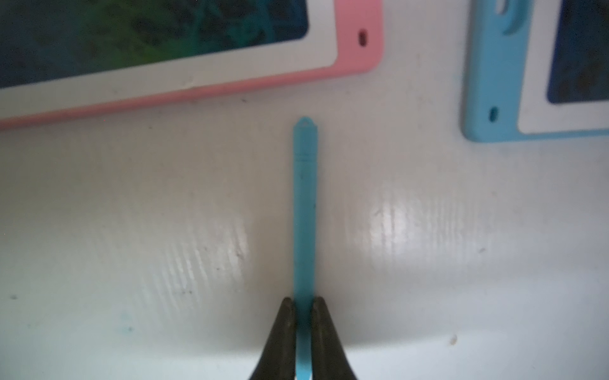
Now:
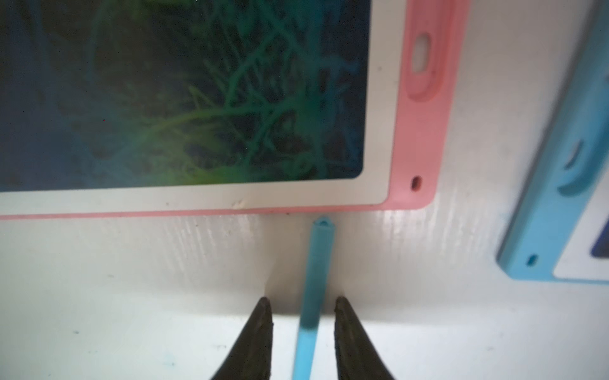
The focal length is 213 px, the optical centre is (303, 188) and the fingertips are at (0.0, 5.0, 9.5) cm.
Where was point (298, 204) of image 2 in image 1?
[251, 76]
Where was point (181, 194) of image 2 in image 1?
[129, 78]
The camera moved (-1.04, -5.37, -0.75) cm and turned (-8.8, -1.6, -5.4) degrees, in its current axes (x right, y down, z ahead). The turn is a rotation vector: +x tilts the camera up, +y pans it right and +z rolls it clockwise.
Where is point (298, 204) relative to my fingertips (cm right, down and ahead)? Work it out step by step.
Match in image 1: (251, 76)
Lens distortion: small
Without the rotation = (251, 76) rotated by (8.8, 1.6, 5.4) degrees = (266, 26)
Parallax in y = 26 - 204 = -178 px
Pixels from centre = 26 - 188 = -162 px
Depth = (focal length × move down - pixels from centre × move ahead) / parallax = (213 × (-5.37) - (-162) × (-0.75)) / (-178) = (-1143.81 - 121.5) / (-178) = -1265.31 / (-178) = 7.1 cm
Right of the camera = (x - centre x) × depth / focal length = (298 - 303) × 7.1 / 213 = -0.2 cm
Down from the camera = (y - centre y) × depth / focal length = (204 - 188) × 7.1 / 213 = 0.5 cm
From the fingertips = (right, down, depth) - fingertips = (-0.2, 0.5, 7.1) - (0.0, 5.0, 9.5) = (-0.2, -4.5, -2.4) cm
Between the fingers? no
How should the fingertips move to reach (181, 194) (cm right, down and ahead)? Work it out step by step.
Match in image 1: (129, 78)
Lens distortion: small
Without the rotation = (129, 78) rotated by (8.8, 1.6, 5.4) degrees = (135, 18)
Parallax in y = 18 - 194 = -176 px
Pixels from centre = 18 - 188 = -170 px
Depth = (focal length × move down - pixels from centre × move ahead) / parallax = (213 × (-5.37) - (-170) × (-0.75)) / (-176) = (-1143.81 - 127.5) / (-176) = -1271.31 / (-176) = 7.2 cm
Right of the camera = (x - centre x) × depth / focal length = (181 - 303) × 7.2 / 213 = -4.1 cm
Down from the camera = (y - centre y) × depth / focal length = (194 - 188) × 7.2 / 213 = 0.2 cm
From the fingertips = (right, down, depth) - fingertips = (-4.1, 0.2, 7.2) - (0.0, 5.0, 9.5) = (-4.1, -4.8, -2.3) cm
Between the fingers? no
